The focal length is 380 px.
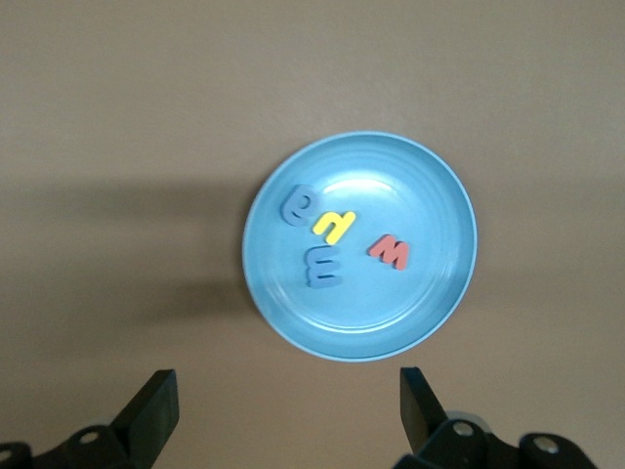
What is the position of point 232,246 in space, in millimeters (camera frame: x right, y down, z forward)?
(-70, 9, 324)

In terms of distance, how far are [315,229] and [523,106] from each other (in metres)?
0.211

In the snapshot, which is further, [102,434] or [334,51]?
[334,51]

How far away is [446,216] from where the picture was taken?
1.081ft

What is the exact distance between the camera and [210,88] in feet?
0.976

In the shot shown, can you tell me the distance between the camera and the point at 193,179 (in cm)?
31.0

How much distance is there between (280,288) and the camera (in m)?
0.326

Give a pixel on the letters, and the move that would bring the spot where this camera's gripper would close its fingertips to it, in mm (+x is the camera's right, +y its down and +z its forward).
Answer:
[338,225], offset (31, -69, 155)

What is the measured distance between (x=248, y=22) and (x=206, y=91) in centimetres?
6.2

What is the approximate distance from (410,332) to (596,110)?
0.849 feet

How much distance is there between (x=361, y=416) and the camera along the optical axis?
0.373m

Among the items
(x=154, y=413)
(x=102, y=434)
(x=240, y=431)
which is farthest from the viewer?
(x=240, y=431)

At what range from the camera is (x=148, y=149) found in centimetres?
30.1

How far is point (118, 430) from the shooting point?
0.367ft

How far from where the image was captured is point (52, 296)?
31.6 cm

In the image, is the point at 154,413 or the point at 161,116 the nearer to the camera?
the point at 154,413

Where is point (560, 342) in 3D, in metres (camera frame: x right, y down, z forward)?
(0.249, 0.108, 0.379)

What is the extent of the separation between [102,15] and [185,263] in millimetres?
199

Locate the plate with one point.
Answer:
(429, 293)
